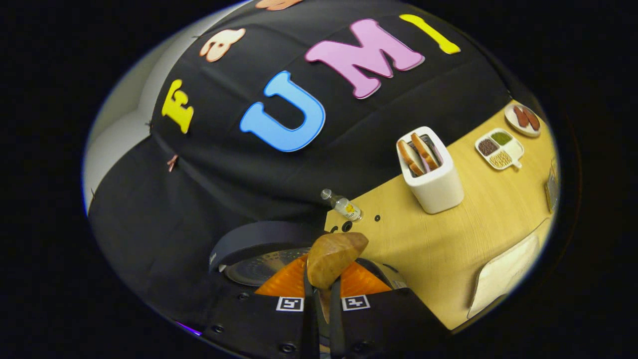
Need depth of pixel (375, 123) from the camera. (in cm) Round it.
I'd say 51 centimeters.
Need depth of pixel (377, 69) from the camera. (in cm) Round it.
I'd say 37 centimeters.
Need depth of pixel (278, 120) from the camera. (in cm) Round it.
I'd say 53 centimeters.
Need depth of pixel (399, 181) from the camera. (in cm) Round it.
I'd say 57 centimeters.
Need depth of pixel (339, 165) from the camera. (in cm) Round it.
I'd say 66 centimeters.
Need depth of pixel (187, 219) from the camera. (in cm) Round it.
I'd say 63 centimeters.
